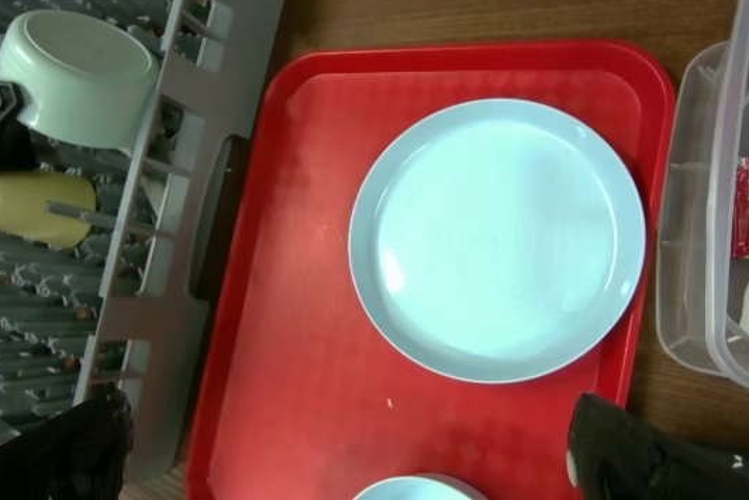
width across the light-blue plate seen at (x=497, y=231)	185mm
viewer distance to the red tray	343mm
